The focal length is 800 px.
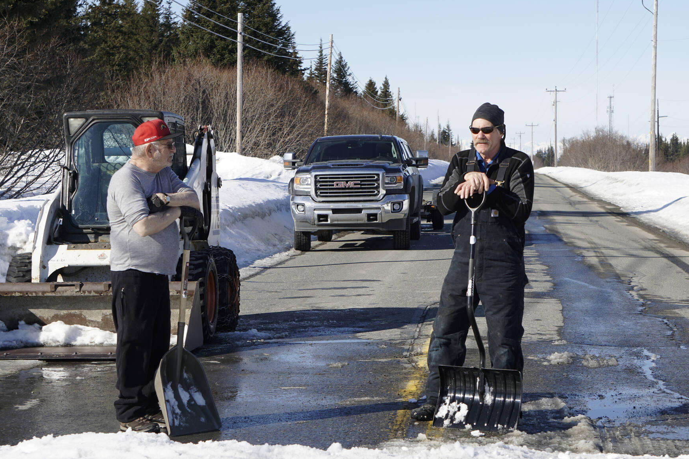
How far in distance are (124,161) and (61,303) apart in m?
1.67

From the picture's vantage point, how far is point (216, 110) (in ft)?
130

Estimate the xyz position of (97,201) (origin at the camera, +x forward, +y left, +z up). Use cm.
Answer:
(809, 250, 28)

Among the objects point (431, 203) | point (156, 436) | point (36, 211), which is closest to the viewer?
point (156, 436)

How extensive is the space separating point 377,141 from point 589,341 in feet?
31.7

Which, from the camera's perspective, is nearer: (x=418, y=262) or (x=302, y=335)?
(x=302, y=335)

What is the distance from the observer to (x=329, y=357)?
23.3 feet

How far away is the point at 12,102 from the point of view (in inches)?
720

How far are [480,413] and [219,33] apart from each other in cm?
5230

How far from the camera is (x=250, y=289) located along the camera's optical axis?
11144 mm

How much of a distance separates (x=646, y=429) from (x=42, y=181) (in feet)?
66.2

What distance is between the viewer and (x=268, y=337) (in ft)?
26.3

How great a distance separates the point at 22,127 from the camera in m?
19.2

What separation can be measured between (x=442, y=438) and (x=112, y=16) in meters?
67.3

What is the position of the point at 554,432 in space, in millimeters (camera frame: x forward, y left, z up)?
(4907, -1284, -1244)

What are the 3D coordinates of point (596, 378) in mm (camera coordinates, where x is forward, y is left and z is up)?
(6296, -1977, -1171)

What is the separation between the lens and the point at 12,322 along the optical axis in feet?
23.7

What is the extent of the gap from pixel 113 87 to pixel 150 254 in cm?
3821

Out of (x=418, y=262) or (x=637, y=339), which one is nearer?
(x=637, y=339)

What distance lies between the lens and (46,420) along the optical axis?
524 cm

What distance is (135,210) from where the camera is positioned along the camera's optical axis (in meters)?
4.88

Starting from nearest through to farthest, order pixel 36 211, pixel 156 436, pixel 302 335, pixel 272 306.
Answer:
1. pixel 156 436
2. pixel 302 335
3. pixel 272 306
4. pixel 36 211

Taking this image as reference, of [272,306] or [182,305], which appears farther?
[272,306]
